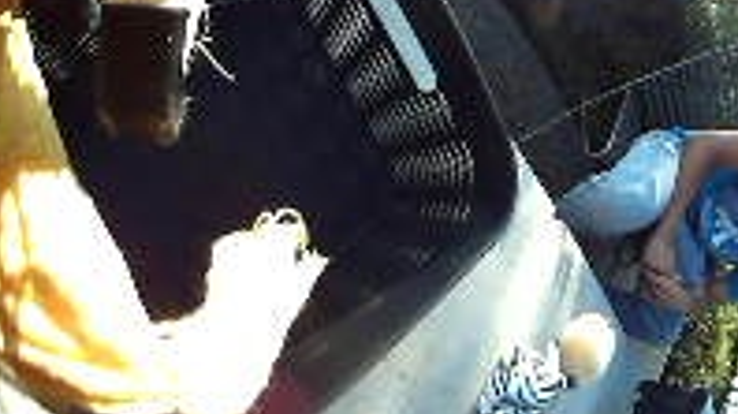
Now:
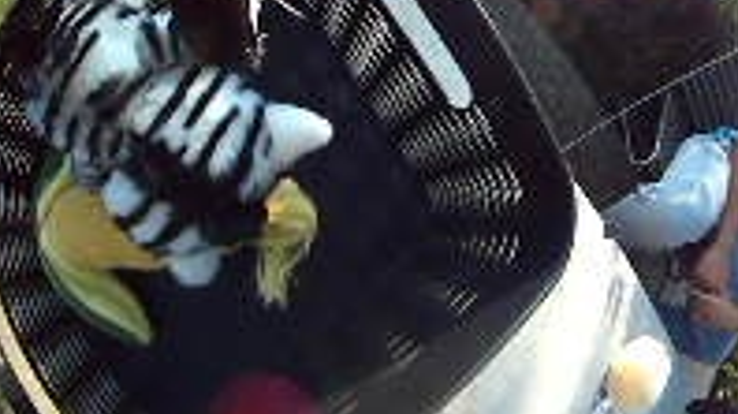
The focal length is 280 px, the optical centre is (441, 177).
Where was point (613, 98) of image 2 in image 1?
[574, 93]
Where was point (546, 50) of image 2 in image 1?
[515, 43]
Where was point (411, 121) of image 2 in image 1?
[383, 102]
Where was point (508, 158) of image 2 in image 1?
[463, 136]
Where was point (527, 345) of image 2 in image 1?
[477, 310]
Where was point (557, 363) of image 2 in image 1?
[507, 331]
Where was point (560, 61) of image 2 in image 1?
[528, 54]
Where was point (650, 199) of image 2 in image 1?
[600, 187]
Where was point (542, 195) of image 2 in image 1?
[490, 169]
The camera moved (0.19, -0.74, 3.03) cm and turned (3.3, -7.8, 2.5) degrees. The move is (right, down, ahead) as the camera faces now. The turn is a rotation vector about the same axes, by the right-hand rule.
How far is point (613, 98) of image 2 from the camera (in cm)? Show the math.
Same point in image 1: (574, 93)
Lens distortion: too large to triangulate
Estimated depth ~ 129.8 cm
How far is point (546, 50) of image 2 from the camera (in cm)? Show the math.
Same point in image 1: (515, 43)
Lens distortion: too large to triangulate
Estimated depth ~ 111.2 cm
